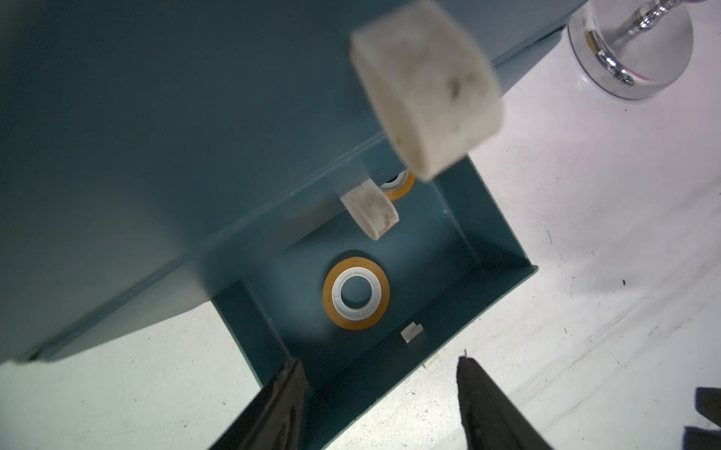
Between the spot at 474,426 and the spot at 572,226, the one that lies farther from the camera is the spot at 572,226.
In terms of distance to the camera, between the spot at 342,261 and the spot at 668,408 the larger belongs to the spot at 668,408.
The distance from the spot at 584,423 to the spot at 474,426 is 264 millimetres.
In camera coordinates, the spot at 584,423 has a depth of 237 millimetres.
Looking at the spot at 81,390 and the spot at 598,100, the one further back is the spot at 598,100.
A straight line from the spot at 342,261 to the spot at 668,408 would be 358 millimetres long.
